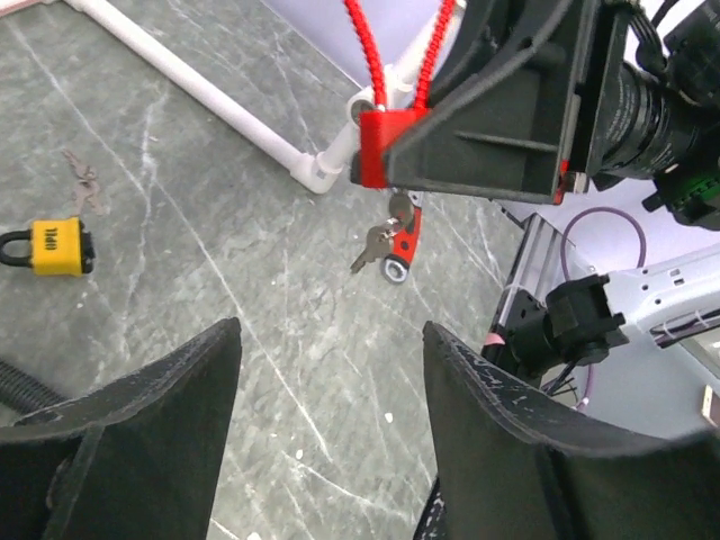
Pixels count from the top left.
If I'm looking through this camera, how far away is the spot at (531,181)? Estimated at 21.6 cm.
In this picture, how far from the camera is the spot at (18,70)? 47.6 cm, roughly.
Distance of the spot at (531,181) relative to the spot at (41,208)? Roughly 41.4 cm.
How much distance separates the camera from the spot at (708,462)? Looks like 3.5 cm.
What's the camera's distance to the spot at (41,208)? Looks like 42.2 cm.
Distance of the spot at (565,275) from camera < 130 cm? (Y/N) Y
